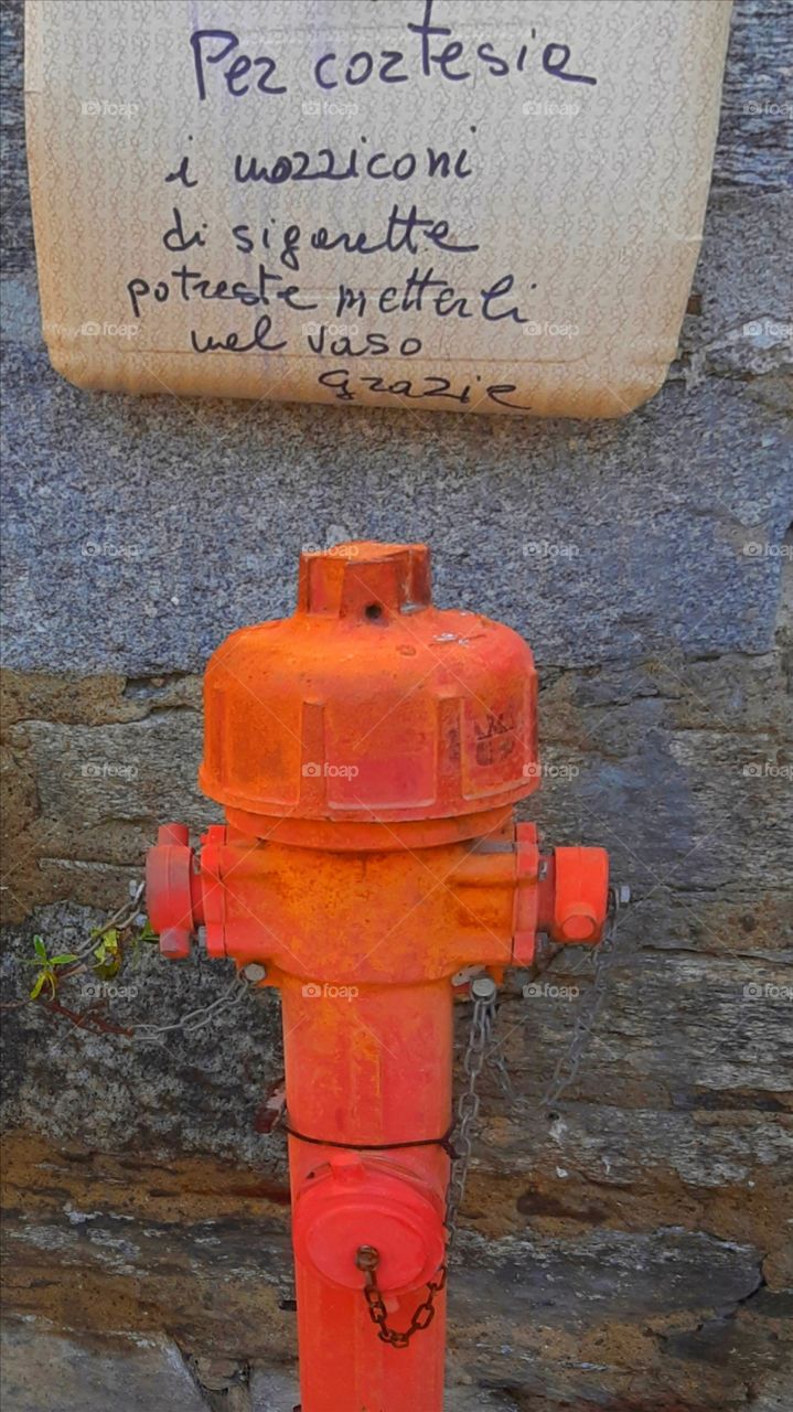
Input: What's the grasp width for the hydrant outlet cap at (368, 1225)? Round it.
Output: 11 cm
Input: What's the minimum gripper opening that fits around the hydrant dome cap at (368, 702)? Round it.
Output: 23 cm
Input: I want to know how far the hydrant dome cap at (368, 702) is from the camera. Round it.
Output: 127 cm
